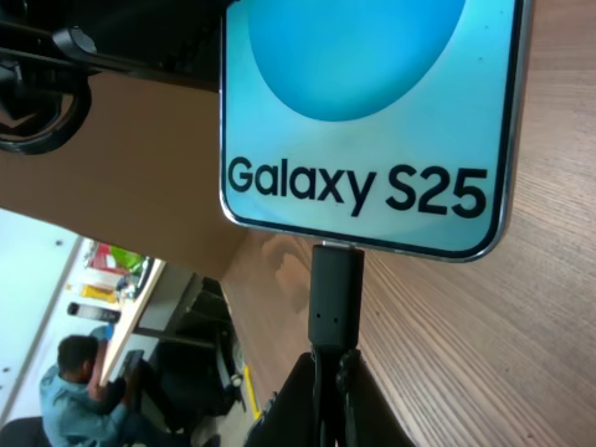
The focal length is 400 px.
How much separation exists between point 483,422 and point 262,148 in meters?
0.320

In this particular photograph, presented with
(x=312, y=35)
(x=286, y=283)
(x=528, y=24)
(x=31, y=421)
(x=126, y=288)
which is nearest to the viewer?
(x=528, y=24)

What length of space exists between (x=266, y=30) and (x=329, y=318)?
0.065 meters

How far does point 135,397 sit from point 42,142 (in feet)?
7.368

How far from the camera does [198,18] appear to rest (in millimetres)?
103

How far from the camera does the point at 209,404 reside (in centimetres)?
217.4

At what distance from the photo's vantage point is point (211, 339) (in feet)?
8.204

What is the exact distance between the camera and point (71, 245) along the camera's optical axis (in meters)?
2.182

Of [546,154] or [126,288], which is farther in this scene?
[126,288]

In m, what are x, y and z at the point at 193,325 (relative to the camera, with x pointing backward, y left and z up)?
(-2.495, 0.626, -0.619)

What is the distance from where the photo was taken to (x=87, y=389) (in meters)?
1.968

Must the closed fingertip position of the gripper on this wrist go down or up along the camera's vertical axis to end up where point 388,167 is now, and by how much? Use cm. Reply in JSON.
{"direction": "up", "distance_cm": 4.6}

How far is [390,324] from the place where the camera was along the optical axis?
432mm

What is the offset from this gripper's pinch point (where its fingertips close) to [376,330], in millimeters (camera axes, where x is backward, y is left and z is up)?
(-353, -82, -86)

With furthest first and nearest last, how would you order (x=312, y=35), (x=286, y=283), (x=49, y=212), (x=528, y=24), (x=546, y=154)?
(x=49, y=212) → (x=286, y=283) → (x=546, y=154) → (x=312, y=35) → (x=528, y=24)

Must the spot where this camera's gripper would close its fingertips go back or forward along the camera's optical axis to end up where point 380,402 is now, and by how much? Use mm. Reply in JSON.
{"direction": "back", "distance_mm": 28}

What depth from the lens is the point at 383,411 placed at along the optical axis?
64 millimetres

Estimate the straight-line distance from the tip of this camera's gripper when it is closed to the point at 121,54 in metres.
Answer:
0.095

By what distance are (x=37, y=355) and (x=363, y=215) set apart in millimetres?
2772

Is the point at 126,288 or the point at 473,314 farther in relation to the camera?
the point at 126,288

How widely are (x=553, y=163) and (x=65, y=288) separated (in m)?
2.406

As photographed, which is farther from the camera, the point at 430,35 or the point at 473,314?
the point at 473,314

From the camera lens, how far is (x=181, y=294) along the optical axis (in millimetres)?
2403

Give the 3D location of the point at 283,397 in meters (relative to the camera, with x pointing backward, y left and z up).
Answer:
(-0.069, 0.002, -0.030)

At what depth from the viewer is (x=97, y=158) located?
73.2cm

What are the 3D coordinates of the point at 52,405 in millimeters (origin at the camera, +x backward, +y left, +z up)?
(-1907, 1102, -823)

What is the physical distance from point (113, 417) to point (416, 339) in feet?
6.713
